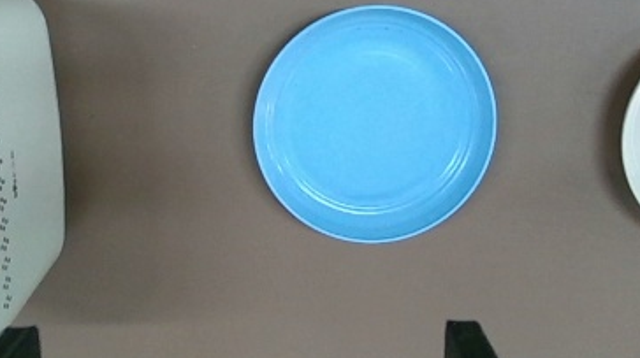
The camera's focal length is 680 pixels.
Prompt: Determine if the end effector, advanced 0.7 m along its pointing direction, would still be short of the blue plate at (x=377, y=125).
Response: Nope.

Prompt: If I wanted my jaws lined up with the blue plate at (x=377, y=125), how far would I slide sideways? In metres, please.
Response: Right 0.081 m.

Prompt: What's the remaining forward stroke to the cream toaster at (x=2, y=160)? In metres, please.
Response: 0.260 m.

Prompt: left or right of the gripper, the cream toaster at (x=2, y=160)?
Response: Left.

